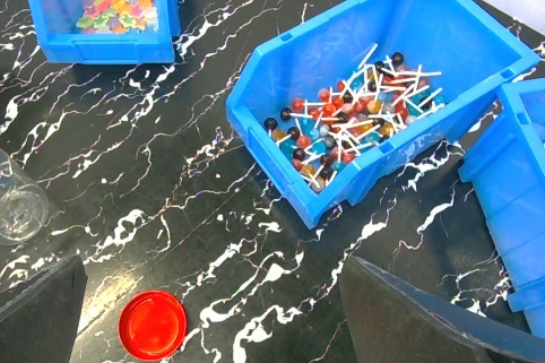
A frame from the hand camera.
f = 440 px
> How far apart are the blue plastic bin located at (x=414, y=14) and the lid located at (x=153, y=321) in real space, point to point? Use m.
Roughly 0.418m in a straight line.
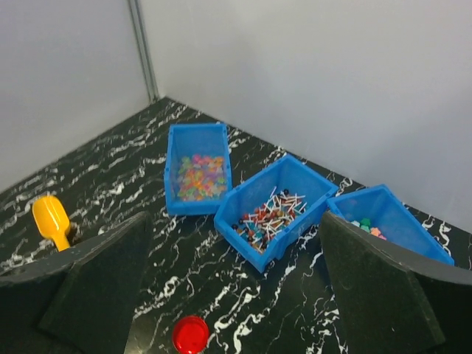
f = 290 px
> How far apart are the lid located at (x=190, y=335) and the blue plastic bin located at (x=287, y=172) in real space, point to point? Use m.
Roughly 0.420m in a straight line.
